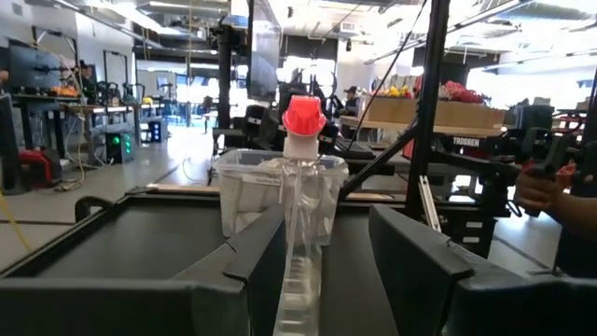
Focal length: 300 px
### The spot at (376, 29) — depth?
444 cm.

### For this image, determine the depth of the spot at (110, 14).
392 cm.

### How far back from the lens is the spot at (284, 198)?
29 cm.

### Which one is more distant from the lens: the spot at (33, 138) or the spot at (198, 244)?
The spot at (33, 138).

